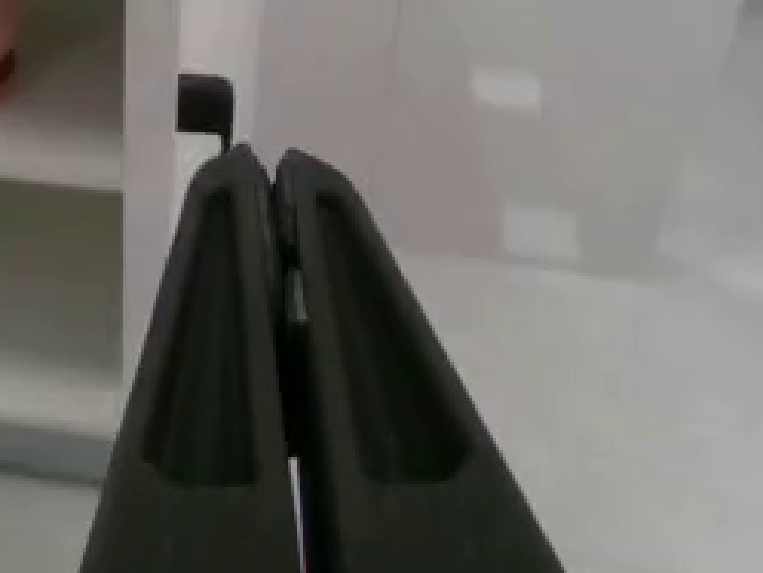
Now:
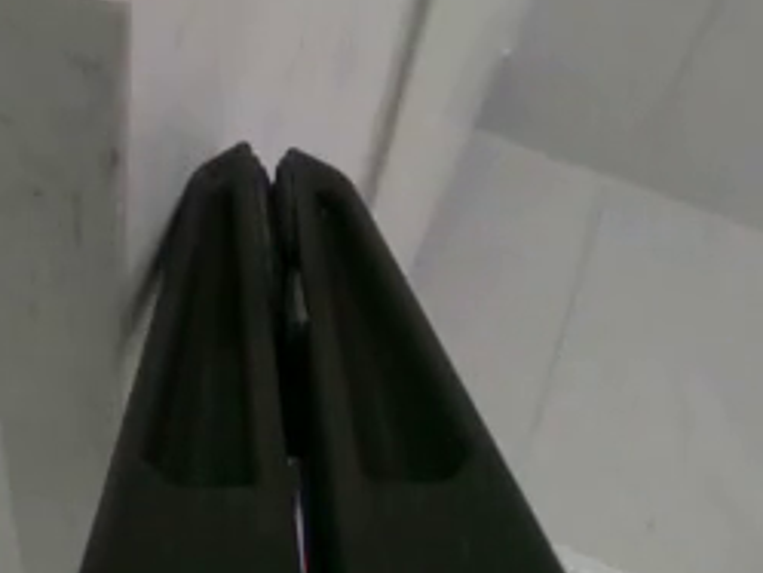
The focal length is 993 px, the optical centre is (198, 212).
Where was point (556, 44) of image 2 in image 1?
hidden
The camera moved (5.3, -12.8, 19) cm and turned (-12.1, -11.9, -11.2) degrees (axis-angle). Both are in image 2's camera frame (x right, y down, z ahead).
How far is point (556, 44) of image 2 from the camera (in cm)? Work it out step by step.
Same point in image 1: hidden, so can't triangulate
Depth ≈ 112.8 cm
